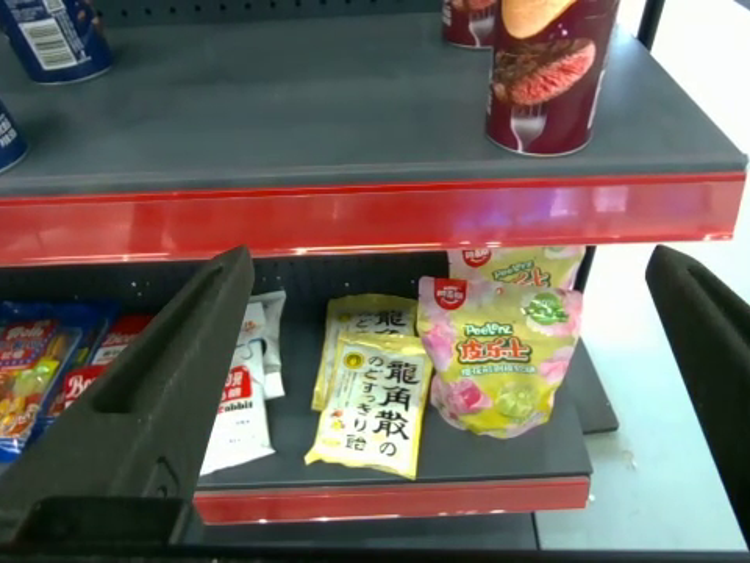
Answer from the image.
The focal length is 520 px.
Reading the objects left to right like words in a sentence, does the maroon can located at column 553, row 32 come after or before the yellow packet located at column 369, row 430?
=> After.
Approaching the blue can located at column 53, row 30 to sweep it over to the maroon can located at column 553, row 32: come at it from the left or right, in camera terms?
=> Left.
Put a dot at the midpoint of the blue can located at column 53, row 30 and the yellow packet located at column 369, row 430: is the yellow packet located at column 369, row 430 to the dot's left or right?
=> Right.
